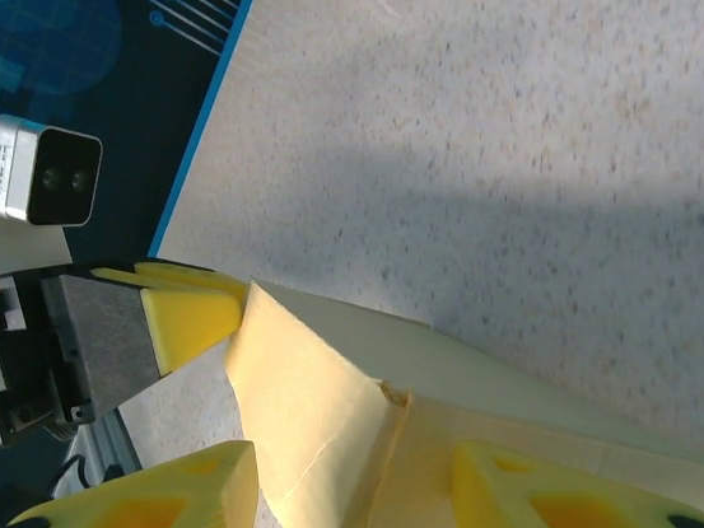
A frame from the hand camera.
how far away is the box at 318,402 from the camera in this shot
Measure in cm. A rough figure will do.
12 cm
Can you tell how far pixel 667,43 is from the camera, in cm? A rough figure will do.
22 cm
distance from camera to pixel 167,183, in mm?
741 mm
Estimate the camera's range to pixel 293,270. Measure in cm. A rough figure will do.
39 cm
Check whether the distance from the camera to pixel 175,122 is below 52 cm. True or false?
False
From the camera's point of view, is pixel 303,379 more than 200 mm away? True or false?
False
